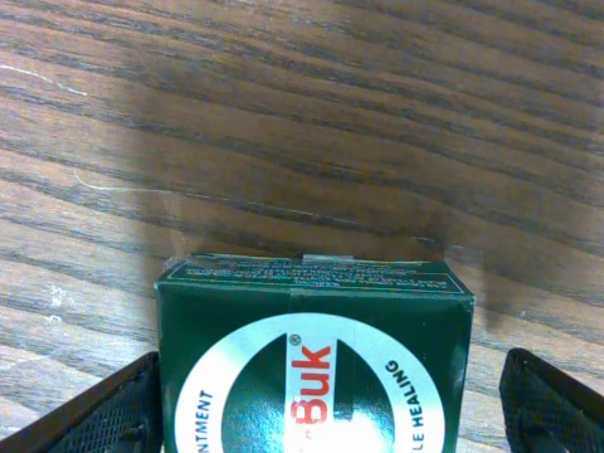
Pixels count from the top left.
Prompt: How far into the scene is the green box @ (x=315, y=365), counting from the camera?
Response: 0.079 m

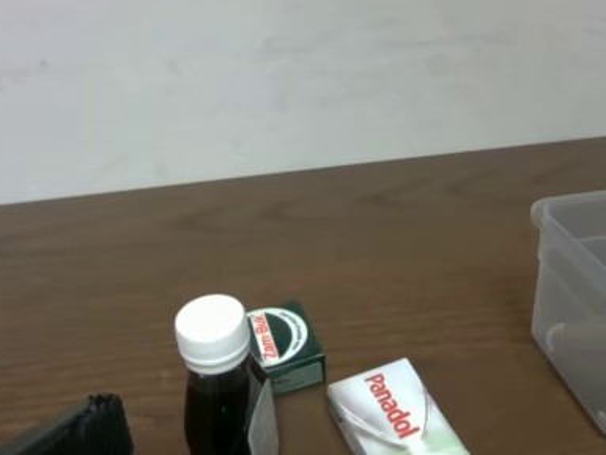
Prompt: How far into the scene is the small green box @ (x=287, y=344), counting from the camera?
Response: 0.322 m

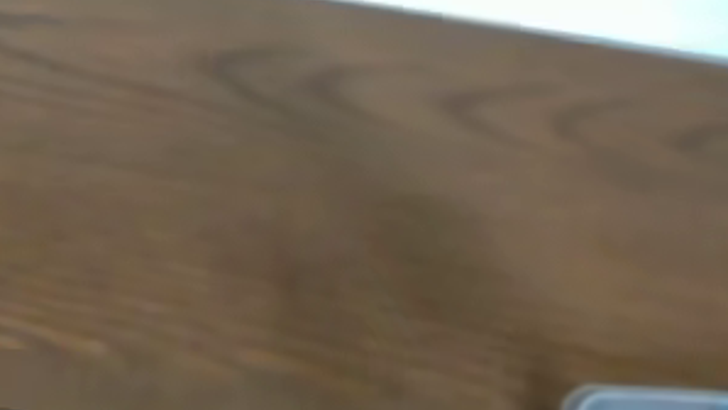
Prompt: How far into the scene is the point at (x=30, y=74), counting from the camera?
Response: 0.617 m

